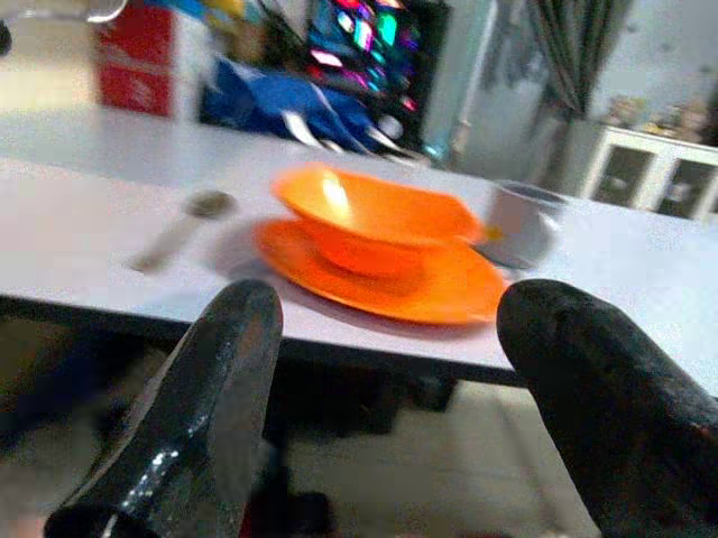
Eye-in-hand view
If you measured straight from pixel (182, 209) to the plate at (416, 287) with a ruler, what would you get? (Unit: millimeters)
It comes to 242 millimeters.
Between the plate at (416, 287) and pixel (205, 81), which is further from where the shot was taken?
Probably pixel (205, 81).
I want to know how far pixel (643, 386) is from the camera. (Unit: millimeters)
Close to 63 millimeters.
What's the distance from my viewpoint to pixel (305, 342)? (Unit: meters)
The camera is 0.277 meters from pixel (305, 342).
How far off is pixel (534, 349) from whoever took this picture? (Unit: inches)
Roughly 3.5 inches.
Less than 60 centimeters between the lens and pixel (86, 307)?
Yes
